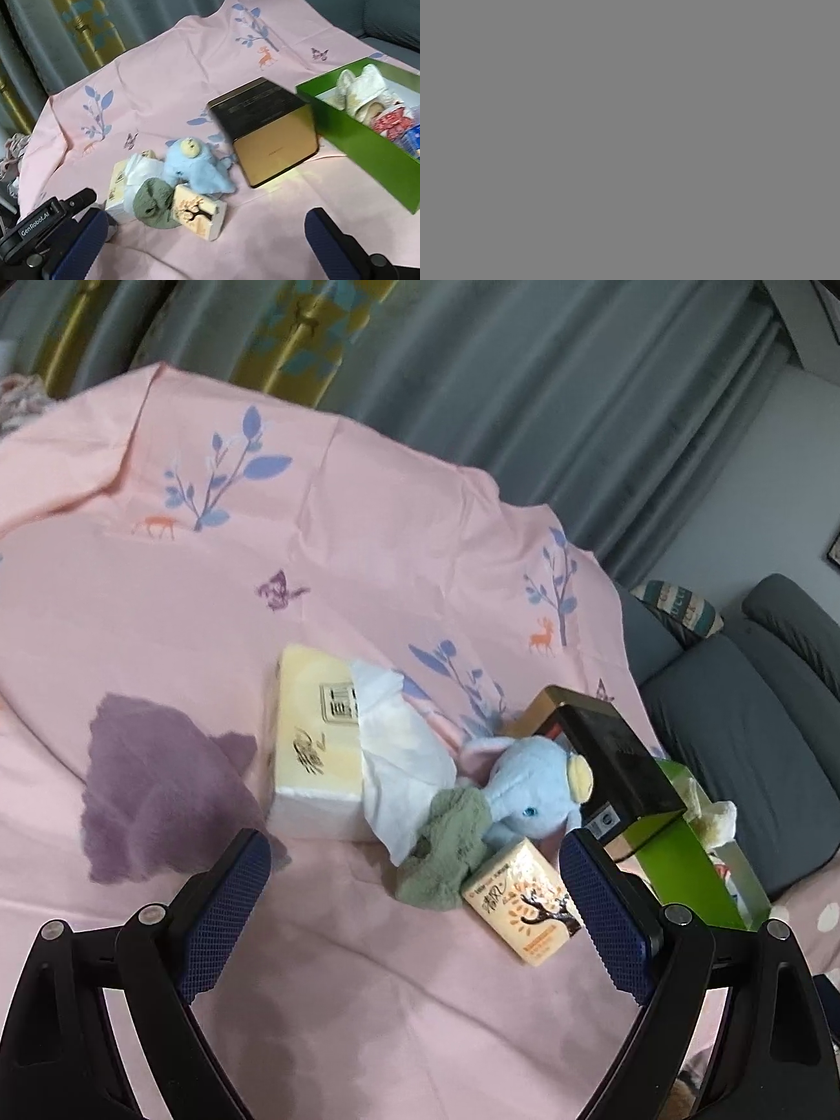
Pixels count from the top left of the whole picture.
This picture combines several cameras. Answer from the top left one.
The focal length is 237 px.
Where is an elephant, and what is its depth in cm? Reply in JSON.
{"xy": [196, 168], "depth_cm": 30.6}
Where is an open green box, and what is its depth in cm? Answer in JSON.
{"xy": [381, 153], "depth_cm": 22.1}
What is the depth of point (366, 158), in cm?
25.7
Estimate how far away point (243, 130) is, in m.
0.296
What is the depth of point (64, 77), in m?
1.013
